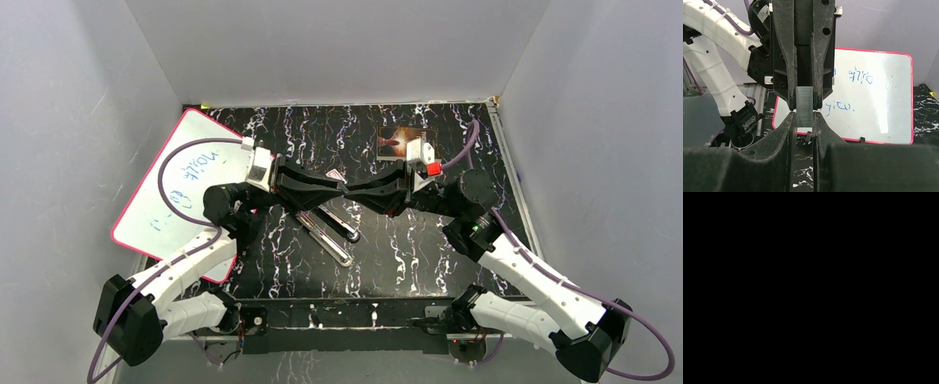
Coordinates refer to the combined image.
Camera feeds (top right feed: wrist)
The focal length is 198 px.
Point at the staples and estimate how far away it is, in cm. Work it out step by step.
Pixel: (805, 100)
Endpoints: (804, 86), (805, 126)
Size in pixels = √((805 − 804)² + (126 − 86)²) = 40 px
True size ≈ 3.1 cm
Depth = focal length × true size ÷ size in pixels = 198 × 3.1 ÷ 40 = 15.3 cm
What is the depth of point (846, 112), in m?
0.60
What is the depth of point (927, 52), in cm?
84.4
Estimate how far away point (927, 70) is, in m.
0.90
